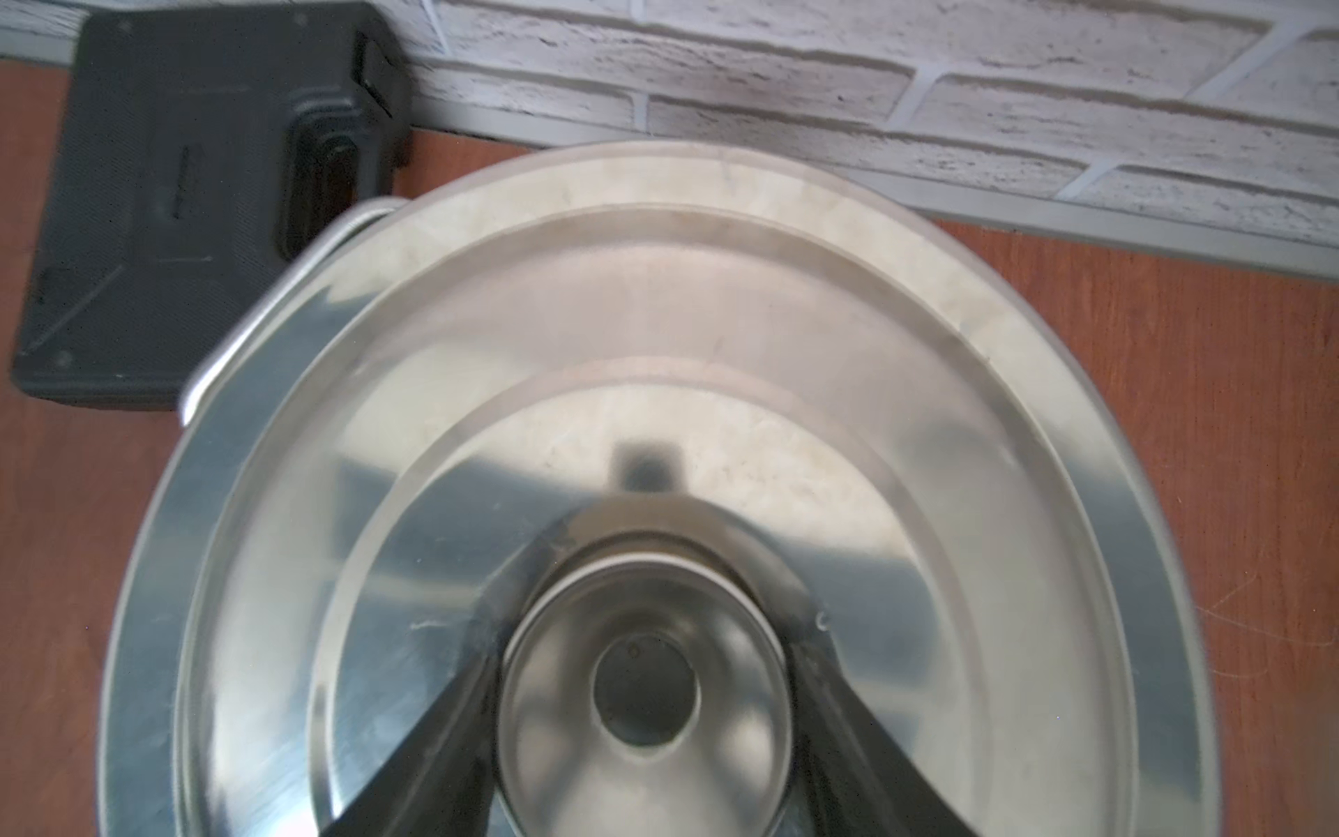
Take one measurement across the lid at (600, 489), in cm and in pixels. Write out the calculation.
Real span ≈ 22.0 cm
Edges: (159, 489), (1149, 489)
Span in the image = 1149 − 159 = 990 px
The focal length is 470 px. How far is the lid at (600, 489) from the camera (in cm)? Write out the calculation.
Depth = focal length × real span ÷ span in the image = 470 × 22.0 ÷ 990 = 10.4 cm
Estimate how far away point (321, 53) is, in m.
0.272
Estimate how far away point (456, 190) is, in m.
0.109
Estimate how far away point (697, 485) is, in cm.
10.6
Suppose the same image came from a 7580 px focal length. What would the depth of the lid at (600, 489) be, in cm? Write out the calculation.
Depth = focal length × real span ÷ span in the image = 7580 × 22.0 ÷ 990 = 168.4 cm
